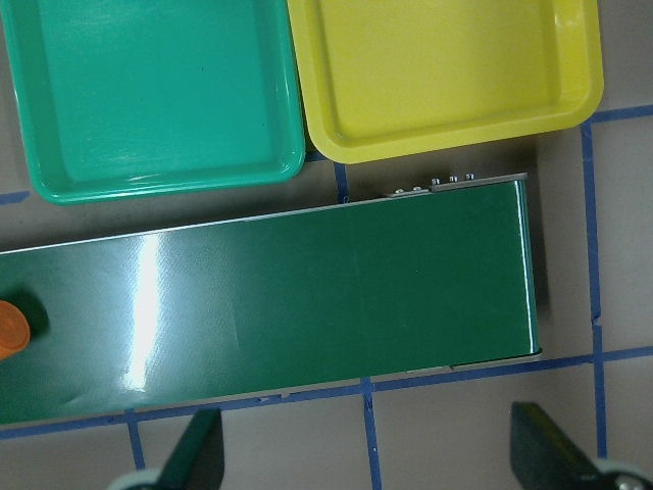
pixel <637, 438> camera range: 0.491 meters
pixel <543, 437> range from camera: 0.123 meters
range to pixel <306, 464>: 0.492 meters
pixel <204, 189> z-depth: 0.429 meters
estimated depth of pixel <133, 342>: 0.406 meters
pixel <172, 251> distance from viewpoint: 0.394 meters
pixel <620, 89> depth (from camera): 0.442 meters
